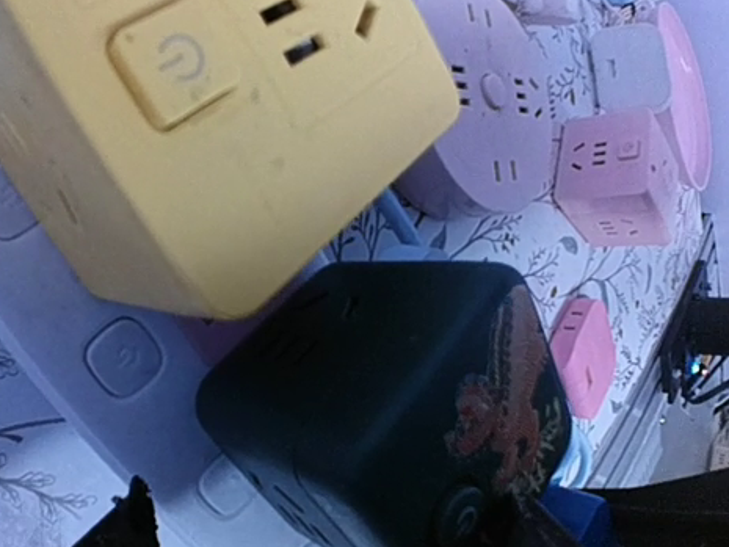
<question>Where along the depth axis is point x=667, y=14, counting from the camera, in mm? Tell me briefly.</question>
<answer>Point x=667, y=14 sits 464 mm from the camera.</answer>
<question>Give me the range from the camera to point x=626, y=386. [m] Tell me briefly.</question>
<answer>The camera is separated from point x=626, y=386 by 0.386 m.</answer>
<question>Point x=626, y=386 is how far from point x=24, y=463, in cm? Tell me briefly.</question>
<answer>The 3D distance between point x=24, y=463 and point x=626, y=386 comes to 40.4 cm.</answer>
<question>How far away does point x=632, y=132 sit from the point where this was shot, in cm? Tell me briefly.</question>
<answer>The camera is separated from point x=632, y=132 by 26.8 cm.</answer>
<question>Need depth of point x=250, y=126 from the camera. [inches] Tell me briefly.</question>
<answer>From the lens, point x=250, y=126 is about 2.4 in away.</answer>
